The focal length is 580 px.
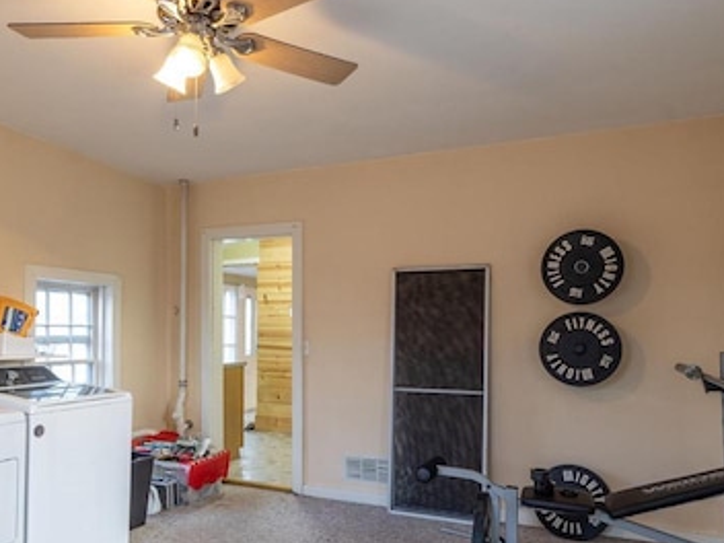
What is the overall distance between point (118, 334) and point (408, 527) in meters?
2.54

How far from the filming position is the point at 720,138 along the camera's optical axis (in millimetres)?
3712

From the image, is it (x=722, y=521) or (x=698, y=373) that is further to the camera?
(x=722, y=521)

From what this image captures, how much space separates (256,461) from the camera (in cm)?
547

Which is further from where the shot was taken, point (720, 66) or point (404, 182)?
point (404, 182)

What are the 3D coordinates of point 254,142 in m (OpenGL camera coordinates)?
(-0.74, 0.84, -3.89)

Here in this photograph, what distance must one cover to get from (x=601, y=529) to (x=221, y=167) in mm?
3571

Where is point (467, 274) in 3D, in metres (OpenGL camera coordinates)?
(0.69, -0.04, -4.06)

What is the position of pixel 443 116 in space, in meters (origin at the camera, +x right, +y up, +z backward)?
(0.45, 0.89, -3.56)

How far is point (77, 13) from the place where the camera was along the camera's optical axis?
2325 mm

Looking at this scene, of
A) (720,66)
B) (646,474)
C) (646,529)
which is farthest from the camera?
(646,474)

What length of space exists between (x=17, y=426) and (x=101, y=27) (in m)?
1.74

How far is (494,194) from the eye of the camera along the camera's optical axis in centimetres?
408

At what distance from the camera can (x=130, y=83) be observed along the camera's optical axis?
2.92 metres

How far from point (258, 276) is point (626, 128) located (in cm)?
453

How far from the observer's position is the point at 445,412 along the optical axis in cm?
395

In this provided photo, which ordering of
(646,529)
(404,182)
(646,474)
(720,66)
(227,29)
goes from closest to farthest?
(227,29)
(646,529)
(720,66)
(646,474)
(404,182)

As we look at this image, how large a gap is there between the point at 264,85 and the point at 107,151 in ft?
5.16

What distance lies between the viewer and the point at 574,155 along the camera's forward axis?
12.9 feet

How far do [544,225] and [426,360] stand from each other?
1.16 meters

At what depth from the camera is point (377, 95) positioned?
3.21 metres

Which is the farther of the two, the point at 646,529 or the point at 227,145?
the point at 227,145

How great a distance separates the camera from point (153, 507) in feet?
12.1
